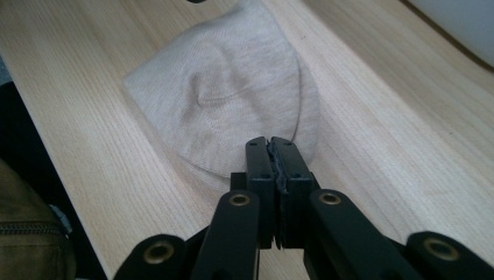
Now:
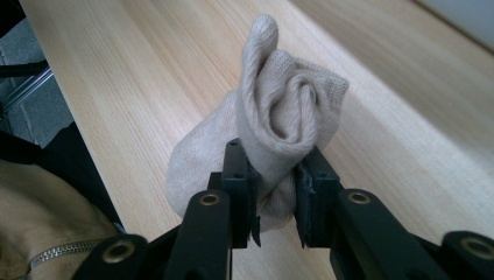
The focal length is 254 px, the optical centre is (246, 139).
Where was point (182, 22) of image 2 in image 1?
out of view
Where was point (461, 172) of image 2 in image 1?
[410, 126]
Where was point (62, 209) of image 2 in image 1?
out of view
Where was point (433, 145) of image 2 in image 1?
[388, 102]
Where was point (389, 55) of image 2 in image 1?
[352, 22]
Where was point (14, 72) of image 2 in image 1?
out of view
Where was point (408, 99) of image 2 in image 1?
[367, 61]
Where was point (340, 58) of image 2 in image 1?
[309, 21]
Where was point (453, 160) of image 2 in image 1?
[404, 115]
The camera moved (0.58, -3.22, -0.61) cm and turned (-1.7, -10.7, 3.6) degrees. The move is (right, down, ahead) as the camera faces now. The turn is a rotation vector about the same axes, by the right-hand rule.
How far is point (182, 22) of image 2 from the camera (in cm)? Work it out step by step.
In image 1: out of view, so can't triangulate
Depth ≈ 18.7 cm
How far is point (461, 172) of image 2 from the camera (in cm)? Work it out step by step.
In image 1: (410, 126)
Lens distortion: small
With the camera's turn undone = (410, 126) rotated by (1.7, 10.7, -3.6) degrees = (486, 102)
Disparity in y = 102 - 172 = -70 px
Pixels from centre = 102 - 139 = -37 px
Depth = (focal length × move down - pixels from centre × move ahead) / disparity = (254 × (-3.22) - (-37) × (-0.61)) / (-70) = (-817.88 - 22.57) / (-70) = -840.45 / (-70) = 12.0 cm
